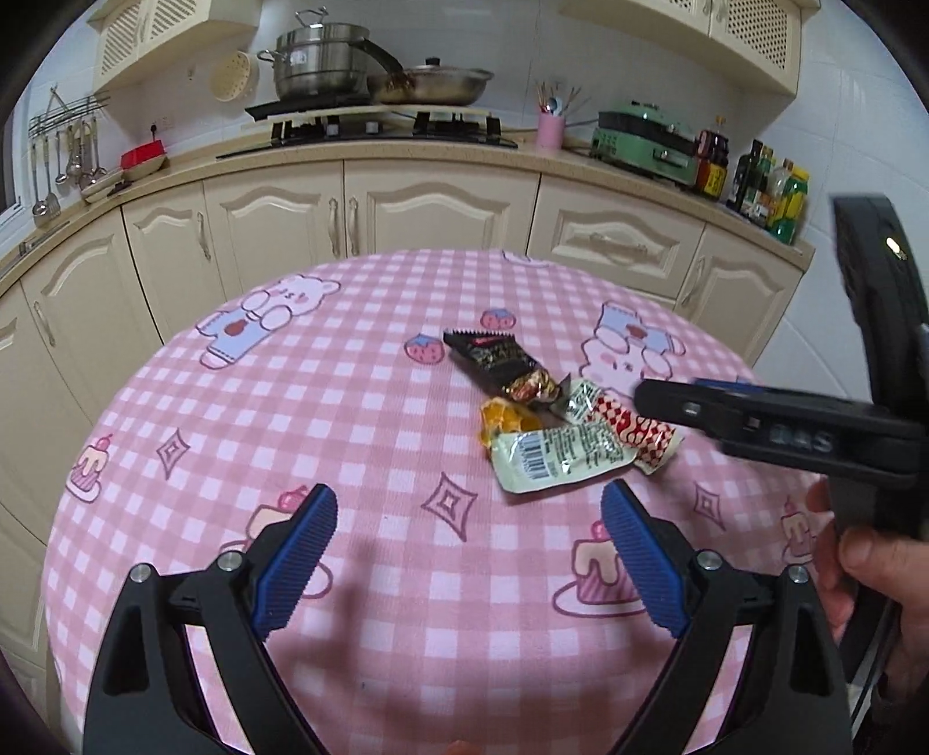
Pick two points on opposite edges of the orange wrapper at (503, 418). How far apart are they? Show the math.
Actual size ≈ 2.7 cm
Endpoints: (480, 430), (526, 408)
Size in the image = √((526 − 480)² + (430 − 408)²) = 51 px
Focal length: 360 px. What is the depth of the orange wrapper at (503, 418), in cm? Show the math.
Depth = focal length × actual size / size in the image = 360 × 2.7 / 51 = 19.1 cm
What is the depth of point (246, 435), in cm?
16.6
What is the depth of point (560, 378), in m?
0.225
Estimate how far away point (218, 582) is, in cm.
5.8
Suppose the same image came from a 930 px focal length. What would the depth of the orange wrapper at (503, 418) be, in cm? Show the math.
Depth = focal length × actual size / size in the image = 930 × 2.7 / 51 = 49.2 cm
